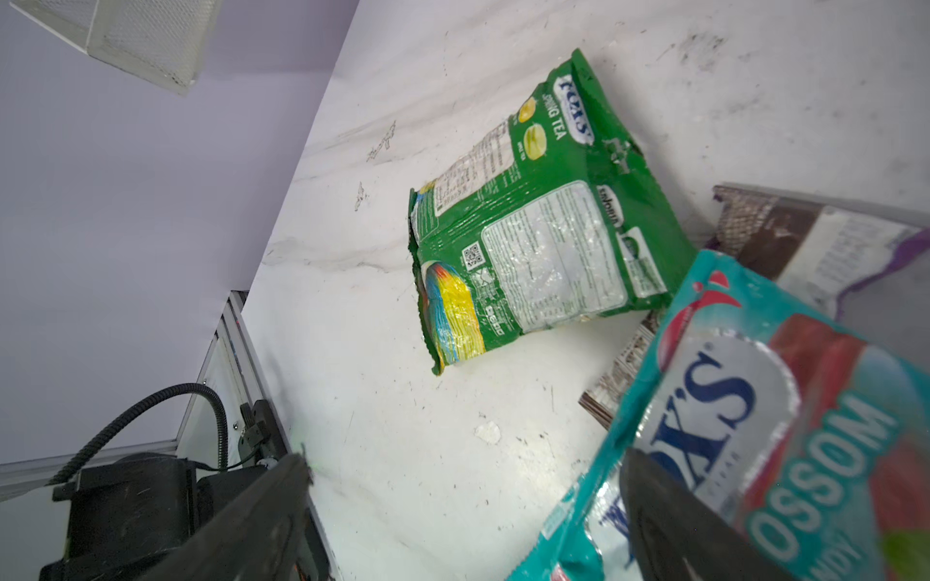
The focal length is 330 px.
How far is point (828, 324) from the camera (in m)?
0.096
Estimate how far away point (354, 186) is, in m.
0.340
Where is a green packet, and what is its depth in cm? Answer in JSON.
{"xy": [547, 236], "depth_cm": 16.2}
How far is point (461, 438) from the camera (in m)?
0.208
